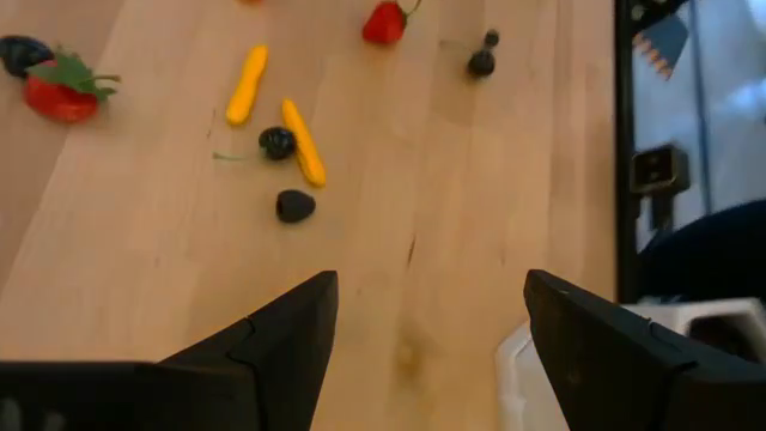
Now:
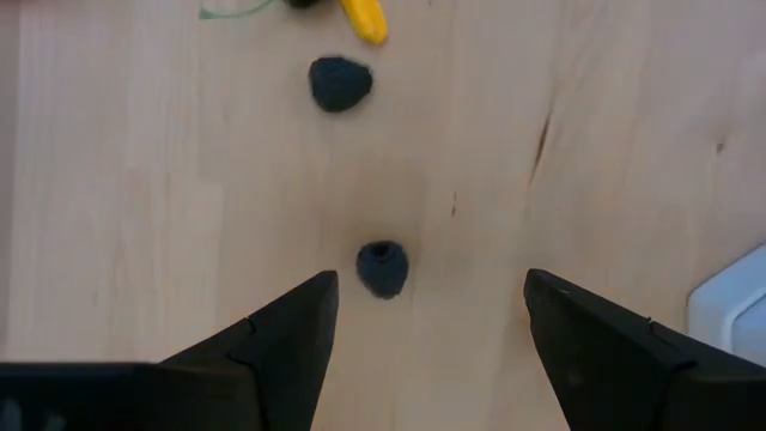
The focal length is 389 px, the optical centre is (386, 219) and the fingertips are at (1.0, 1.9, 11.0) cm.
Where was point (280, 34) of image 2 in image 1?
[259, 175]
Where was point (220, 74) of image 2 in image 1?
[215, 195]
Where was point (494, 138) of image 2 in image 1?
[384, 247]
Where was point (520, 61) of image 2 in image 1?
[398, 203]
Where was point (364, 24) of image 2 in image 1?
[313, 175]
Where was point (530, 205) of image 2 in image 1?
[406, 290]
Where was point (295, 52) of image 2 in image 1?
[267, 187]
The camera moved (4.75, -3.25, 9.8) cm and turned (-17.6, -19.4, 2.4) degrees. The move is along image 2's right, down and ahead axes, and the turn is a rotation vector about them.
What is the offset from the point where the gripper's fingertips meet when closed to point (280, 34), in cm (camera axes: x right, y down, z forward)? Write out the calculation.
Match in image 1: (259, 175)
Lens distortion: small
Without the rotation = (259, 175) rotated by (17.6, 19.4, -2.4) degrees = (387, 53)
Parallax in x = 387 - 280 = 107 px
Pixels from centre = 387 - 386 = 1 px
Depth = (focal length * move right - pixels from centre * move ahead) / parallax = (389 * 4.75 - 1 * 9.8) / 107 = (1847.75 - 9.8) / 107 = 1837.95 / 107 = 17.2 cm
Right of the camera = (x - centre x) * depth / focal length = (280 - 386) * 17.2 / 389 = -4.7 cm
Down from the camera = (y - centre y) * depth / focal length = (34 - 219) * 17.2 / 389 = -8.2 cm
Offset = (right, down, depth) - fingertips = (-4.7, -8.2, 17.2) - (1.0, 1.9, 11.0) = (-5.7, -10.1, 6.2) cm
Would the fingertips close on that exact spot? no
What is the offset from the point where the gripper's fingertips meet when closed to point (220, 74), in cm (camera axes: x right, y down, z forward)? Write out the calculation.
Match in image 1: (215, 195)
Lens distortion: small
Without the rotation = (215, 195) rotated by (17.6, 19.4, -2.4) degrees = (348, 80)
Parallax in x = 348 - 220 = 128 px
Pixels from centre = 348 - 386 = -38 px
Depth = (focal length * move right - pixels from centre * move ahead) / parallax = (389 * 4.75 - (-38) * 9.8) / 128 = (1847.75 - (-372.4)) / 128 = 2220.15 / 128 = 17.3 cm
Right of the camera = (x - centre x) * depth / focal length = (220 - 386) * 17.3 / 389 = -7.4 cm
Down from the camera = (y - centre y) * depth / focal length = (74 - 219) * 17.3 / 389 = -6.4 cm
Offset = (right, down, depth) - fingertips = (-7.4, -6.4, 17.3) - (1.0, 1.9, 11.0) = (-8.4, -8.3, 6.3) cm
Would the fingertips close on that exact spot? no
